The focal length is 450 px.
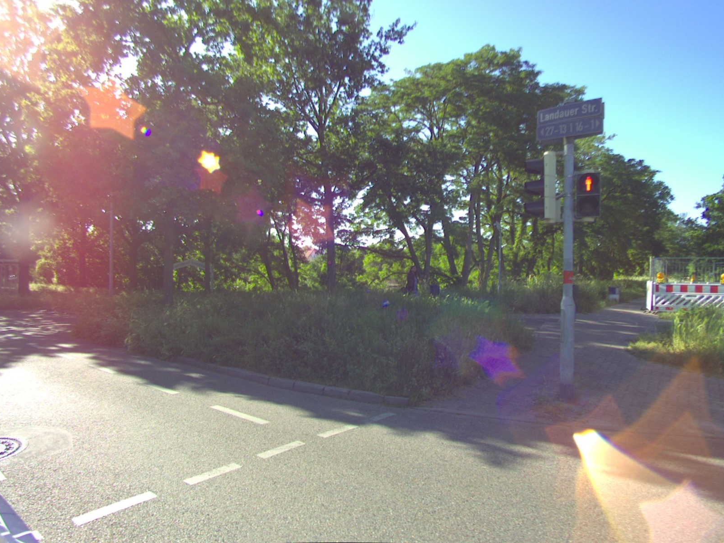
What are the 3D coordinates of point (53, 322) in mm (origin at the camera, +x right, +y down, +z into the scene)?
(-10278, 1657, 14625)

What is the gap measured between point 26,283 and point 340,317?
21.8 metres

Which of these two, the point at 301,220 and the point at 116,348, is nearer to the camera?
the point at 116,348

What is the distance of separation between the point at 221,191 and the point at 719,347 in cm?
1042

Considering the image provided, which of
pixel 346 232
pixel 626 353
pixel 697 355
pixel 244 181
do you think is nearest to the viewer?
pixel 697 355

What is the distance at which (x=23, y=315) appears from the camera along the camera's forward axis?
684 inches

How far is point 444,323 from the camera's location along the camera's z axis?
23.3ft

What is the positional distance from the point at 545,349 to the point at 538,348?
0.11 metres

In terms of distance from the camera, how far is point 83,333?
1079cm

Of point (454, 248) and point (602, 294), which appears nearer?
point (602, 294)

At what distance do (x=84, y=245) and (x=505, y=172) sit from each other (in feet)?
123

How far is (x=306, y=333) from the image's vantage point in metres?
7.24

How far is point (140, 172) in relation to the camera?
1181 cm

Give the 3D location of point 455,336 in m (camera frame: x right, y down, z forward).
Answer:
(1.37, 0.94, 6.73)

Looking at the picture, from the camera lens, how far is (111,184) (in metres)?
10.9

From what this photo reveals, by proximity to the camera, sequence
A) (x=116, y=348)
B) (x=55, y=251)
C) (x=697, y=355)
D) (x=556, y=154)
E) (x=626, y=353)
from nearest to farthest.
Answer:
(x=556, y=154) → (x=697, y=355) → (x=626, y=353) → (x=116, y=348) → (x=55, y=251)

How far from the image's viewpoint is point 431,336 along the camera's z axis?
22.0 feet

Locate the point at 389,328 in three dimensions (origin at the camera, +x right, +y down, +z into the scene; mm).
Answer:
(415, 849, 6945)

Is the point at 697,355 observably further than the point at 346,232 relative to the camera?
No

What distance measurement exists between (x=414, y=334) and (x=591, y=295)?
36.9 ft

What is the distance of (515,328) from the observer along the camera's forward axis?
8.14m

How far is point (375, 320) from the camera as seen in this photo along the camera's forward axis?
6956 mm

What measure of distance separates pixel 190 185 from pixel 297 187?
9.40m
